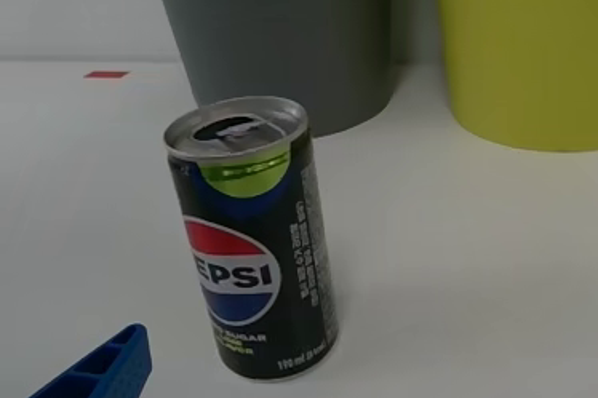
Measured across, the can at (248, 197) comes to five centimetres.
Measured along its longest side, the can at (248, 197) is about eleven centimetres.
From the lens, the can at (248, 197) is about twenty-one centimetres away.
